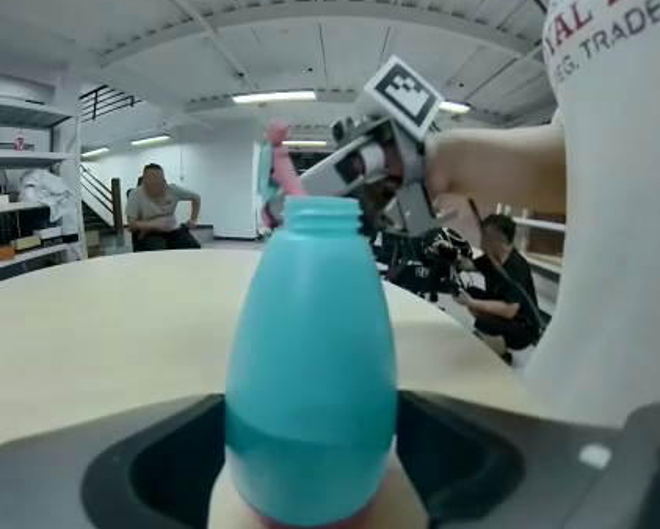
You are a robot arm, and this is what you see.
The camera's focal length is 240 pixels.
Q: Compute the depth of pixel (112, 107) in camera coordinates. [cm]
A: 313.7 cm
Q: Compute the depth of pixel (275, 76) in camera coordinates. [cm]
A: 290.1 cm
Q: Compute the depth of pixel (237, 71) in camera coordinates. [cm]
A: 262.1 cm
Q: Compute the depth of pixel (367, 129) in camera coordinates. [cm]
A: 19.3 cm
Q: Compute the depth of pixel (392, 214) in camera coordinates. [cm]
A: 22.0 cm
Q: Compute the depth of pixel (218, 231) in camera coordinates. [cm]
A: 513.8 cm
